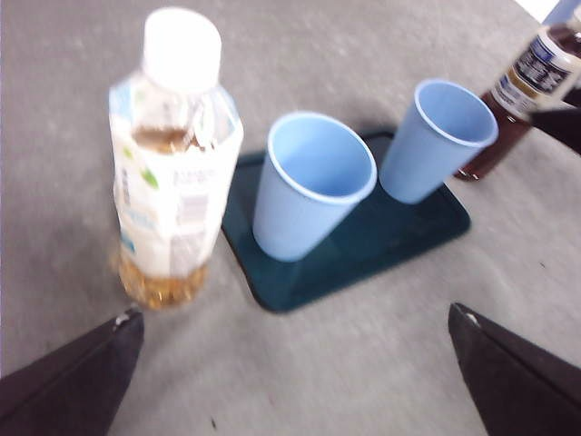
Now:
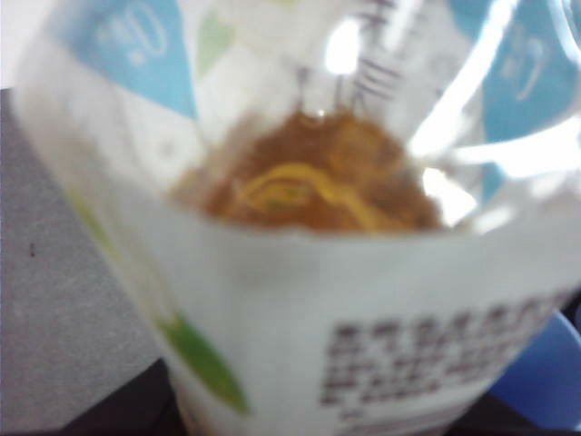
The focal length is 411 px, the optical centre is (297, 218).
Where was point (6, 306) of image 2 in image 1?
out of view
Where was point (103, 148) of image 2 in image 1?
out of view
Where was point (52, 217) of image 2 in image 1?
out of view
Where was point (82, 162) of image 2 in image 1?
out of view
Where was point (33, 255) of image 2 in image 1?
out of view
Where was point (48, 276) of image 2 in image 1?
out of view
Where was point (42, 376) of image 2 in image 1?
out of view
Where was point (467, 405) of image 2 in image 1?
on the gripper
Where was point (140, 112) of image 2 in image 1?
out of view
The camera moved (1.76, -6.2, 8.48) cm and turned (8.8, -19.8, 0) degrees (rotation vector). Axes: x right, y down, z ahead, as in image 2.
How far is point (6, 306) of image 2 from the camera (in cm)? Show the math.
Match in image 1: out of view, so can't triangulate
Estimated depth ≈ 32.8 cm
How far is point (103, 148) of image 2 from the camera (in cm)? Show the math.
Match in image 1: out of view, so can't triangulate
Estimated depth ≈ 28.7 cm
